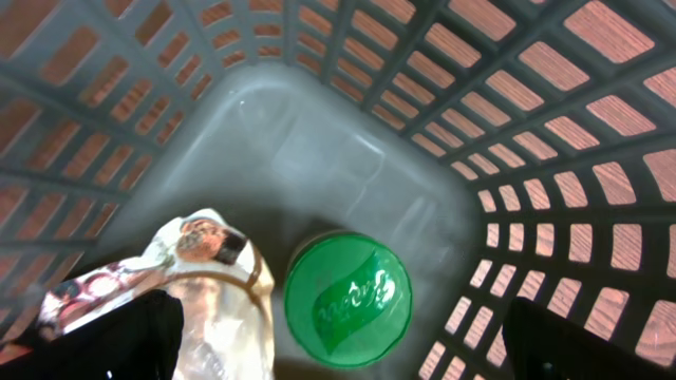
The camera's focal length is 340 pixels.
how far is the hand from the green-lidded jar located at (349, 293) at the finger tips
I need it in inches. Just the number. 3.0
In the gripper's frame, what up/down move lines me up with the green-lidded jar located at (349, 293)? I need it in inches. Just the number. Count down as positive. 1.9
